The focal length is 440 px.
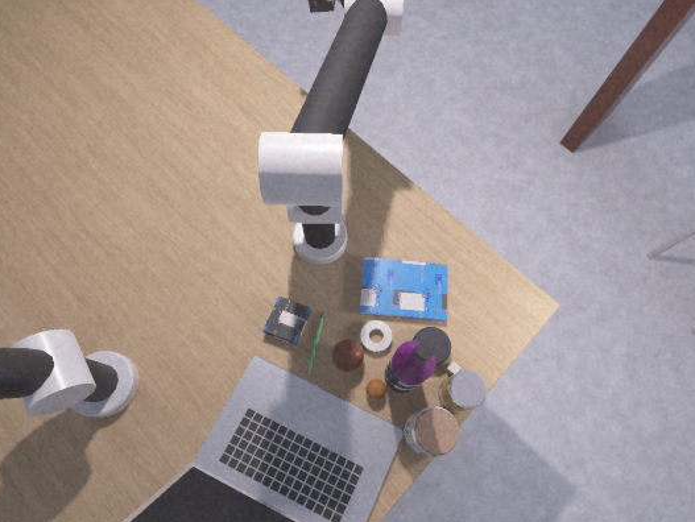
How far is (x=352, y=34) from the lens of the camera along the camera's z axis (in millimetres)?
726

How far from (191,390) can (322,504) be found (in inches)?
13.86

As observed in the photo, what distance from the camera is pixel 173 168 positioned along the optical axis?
1.141m

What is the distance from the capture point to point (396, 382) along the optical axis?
2.760ft

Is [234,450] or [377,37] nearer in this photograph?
[377,37]

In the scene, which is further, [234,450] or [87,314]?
[87,314]

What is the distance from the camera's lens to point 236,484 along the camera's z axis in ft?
2.827

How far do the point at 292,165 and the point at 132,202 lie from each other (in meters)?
0.700

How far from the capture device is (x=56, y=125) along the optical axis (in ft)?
3.882

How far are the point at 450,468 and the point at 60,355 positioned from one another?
1.422 metres

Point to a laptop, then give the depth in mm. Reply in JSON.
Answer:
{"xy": [271, 489], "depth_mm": 858}

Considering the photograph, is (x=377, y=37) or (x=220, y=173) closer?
(x=377, y=37)

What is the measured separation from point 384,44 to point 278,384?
2149 millimetres

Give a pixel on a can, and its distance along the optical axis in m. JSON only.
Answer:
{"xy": [463, 392], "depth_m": 0.834}

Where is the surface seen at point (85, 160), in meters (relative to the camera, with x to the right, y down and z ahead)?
(-0.649, -0.249, 1.146)

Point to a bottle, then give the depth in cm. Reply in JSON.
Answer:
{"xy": [410, 365], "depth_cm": 73.6}

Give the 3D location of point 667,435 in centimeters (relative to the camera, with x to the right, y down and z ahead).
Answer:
(130.4, 71.1, 171.6)

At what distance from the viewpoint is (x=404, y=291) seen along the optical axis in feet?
3.291

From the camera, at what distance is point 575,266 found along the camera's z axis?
1.989m

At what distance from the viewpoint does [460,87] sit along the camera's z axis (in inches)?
93.32
